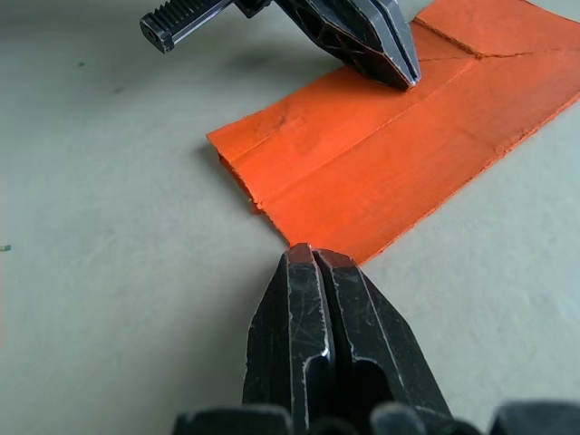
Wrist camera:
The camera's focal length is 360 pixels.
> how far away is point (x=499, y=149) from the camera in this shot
12.0 centimeters
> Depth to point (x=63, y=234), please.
12.6 centimeters
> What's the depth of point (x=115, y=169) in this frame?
14.0 centimeters
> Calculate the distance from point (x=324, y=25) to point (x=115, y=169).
9.8 centimeters
